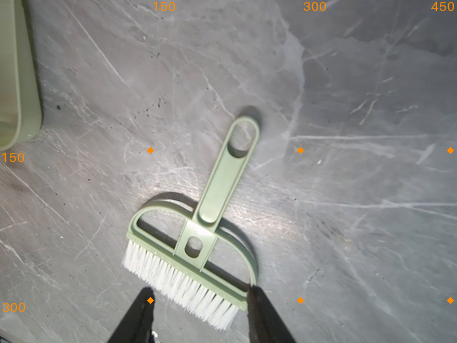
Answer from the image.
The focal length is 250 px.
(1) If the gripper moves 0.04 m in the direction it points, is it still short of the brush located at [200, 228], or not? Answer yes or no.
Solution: yes
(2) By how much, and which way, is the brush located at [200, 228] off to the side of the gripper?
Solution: 0.002 m right or so.
